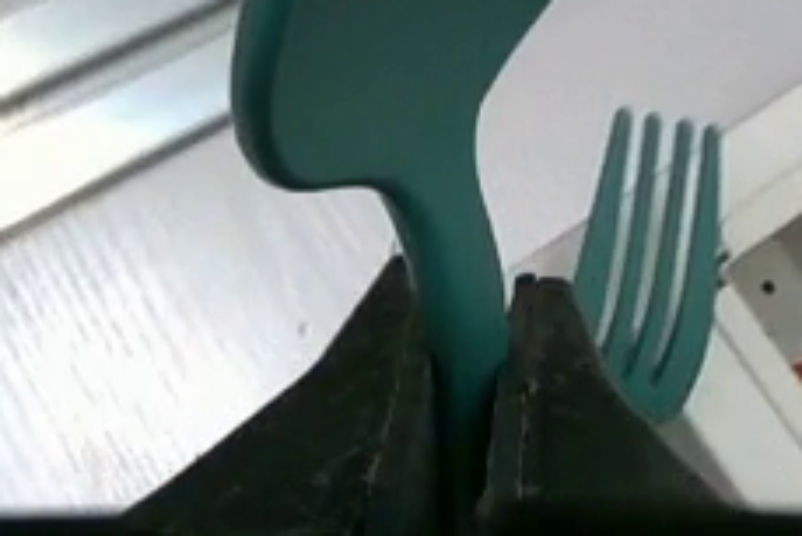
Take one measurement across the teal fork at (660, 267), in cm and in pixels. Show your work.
Actual size ≈ 1.9 cm
Edge pixels: (580, 260), (716, 273)
Size in pixels = √((716 − 580)² + (273 − 260)²) = 137 px
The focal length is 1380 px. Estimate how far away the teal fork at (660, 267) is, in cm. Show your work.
Depth = focal length × actual size ÷ size in pixels = 1380 × 1.9 ÷ 137 = 19.1 cm
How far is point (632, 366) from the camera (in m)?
0.186
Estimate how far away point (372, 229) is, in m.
0.335
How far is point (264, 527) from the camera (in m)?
0.080
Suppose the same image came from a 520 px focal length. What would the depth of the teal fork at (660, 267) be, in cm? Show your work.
Depth = focal length × actual size ÷ size in pixels = 520 × 1.9 ÷ 137 = 7.2 cm
